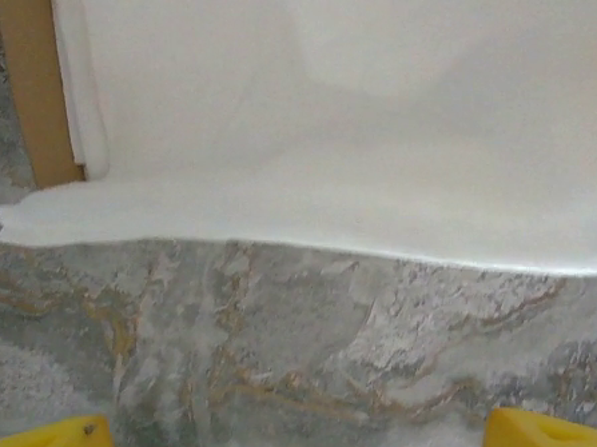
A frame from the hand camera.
The depth of point (576,226) is 129 millimetres.
The straight-line distance between point (576,226) and the marble table at (306,335) is 127 millimetres.
Point (78,360) sits 228 millimetres from the camera.
